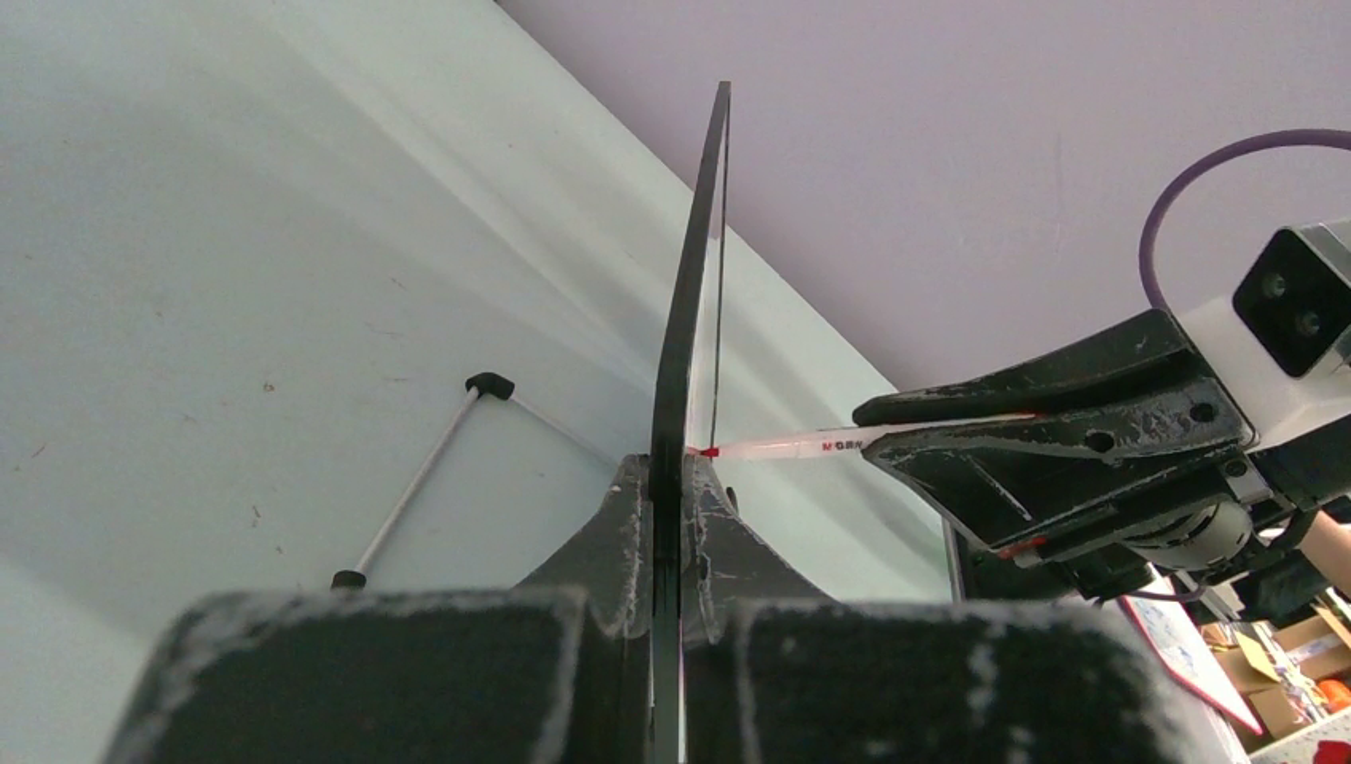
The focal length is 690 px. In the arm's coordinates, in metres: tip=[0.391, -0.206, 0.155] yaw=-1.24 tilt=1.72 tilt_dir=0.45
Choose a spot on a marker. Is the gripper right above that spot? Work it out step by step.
Marker: at (851, 438)
Going straight down, the gripper lands at: (388, 725)
Error right in the picture ≈ 0.091 m
Error up in the picture ≈ 0.081 m
Picture right, in the arm's axes = (cos(yaw), sin(yaw)) = (cos(-1.24), sin(-1.24)) = (0.325, -0.946)
Picture up, in the arm's axes = (-sin(yaw), cos(yaw)) = (0.946, 0.325)
Move = error right × picture right + error up × picture up = 0.091 × (0.325, -0.946) + 0.081 × (0.946, 0.325) = (0.106, -0.060) m
Goal = tip + move = (0.391, -0.206) + (0.106, -0.060) = (0.497, -0.266) m
Distance to move = √(0.106² + (-0.060)²) = 0.122 m
Lined up (within 0.02 m)? 0.122 ≥ 0.02, so no
